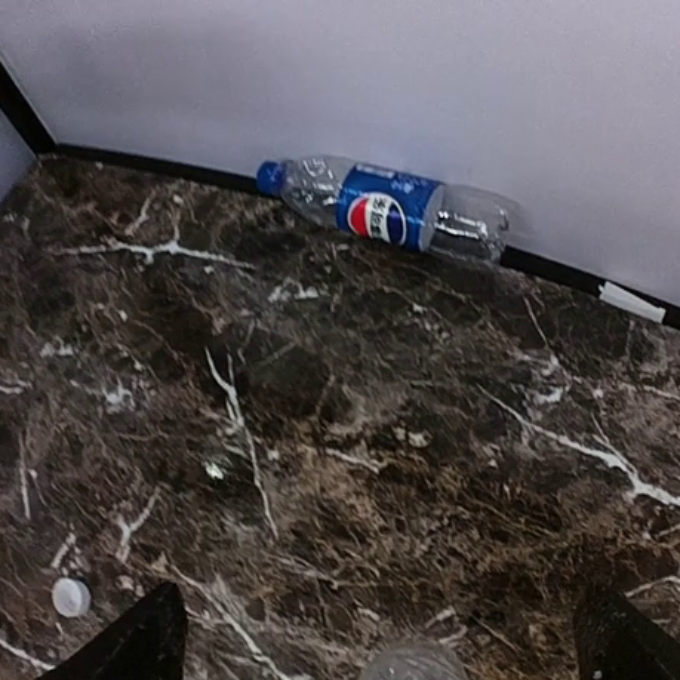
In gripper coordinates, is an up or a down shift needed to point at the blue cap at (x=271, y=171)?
up
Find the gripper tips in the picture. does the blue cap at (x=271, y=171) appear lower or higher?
Higher
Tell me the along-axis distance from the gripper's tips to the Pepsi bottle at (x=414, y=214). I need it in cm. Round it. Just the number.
34
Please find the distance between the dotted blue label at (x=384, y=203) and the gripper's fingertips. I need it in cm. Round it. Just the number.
35
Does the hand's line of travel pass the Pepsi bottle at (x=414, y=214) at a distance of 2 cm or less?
No
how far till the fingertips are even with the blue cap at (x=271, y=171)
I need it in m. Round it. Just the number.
0.41
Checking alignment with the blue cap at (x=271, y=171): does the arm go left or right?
left
